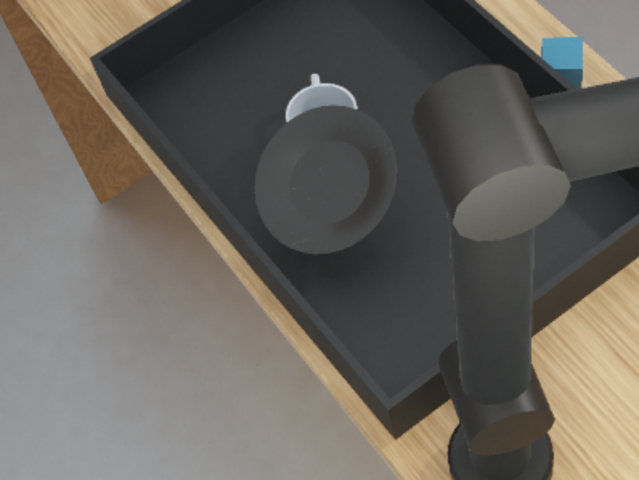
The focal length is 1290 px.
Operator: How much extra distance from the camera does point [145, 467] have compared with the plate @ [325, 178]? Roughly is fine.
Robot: 0.7 metres
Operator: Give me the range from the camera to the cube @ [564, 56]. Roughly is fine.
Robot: 1.5 metres
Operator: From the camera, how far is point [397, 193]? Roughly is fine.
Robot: 1.5 metres
